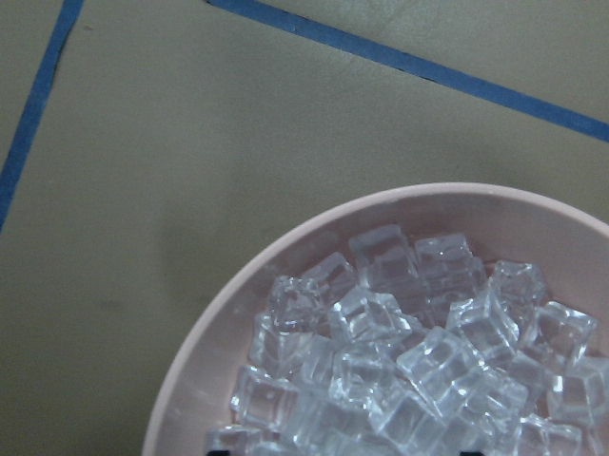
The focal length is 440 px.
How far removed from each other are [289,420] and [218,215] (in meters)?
0.108

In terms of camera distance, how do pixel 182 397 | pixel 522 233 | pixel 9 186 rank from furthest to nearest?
pixel 9 186 > pixel 522 233 > pixel 182 397

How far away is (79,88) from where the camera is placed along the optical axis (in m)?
0.229

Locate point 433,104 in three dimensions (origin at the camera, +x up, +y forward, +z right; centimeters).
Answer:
(6.7, 24.1, 7.0)

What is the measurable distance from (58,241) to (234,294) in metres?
0.139

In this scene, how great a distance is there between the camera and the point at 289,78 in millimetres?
236

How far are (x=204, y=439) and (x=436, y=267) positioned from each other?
0.120 metres

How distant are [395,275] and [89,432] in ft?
0.582

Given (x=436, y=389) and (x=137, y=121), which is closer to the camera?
(x=436, y=389)

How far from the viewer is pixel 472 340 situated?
0.604 feet

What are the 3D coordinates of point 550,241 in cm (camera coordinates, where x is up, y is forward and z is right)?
(-0.6, 16.4, 9.1)

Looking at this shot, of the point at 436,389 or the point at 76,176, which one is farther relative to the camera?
the point at 76,176

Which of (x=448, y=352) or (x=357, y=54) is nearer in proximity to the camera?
(x=448, y=352)

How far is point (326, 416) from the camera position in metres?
0.171

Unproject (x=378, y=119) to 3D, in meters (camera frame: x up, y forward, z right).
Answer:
(0.058, 0.239, 0.039)

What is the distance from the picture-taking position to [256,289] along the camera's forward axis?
162 mm

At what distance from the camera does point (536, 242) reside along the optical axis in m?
0.170

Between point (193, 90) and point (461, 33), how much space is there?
0.491 ft

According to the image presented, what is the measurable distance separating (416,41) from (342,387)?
184 mm

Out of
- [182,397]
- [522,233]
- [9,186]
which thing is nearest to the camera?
[182,397]

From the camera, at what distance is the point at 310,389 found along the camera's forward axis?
0.585 ft

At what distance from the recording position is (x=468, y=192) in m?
0.140

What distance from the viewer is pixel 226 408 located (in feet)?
0.631
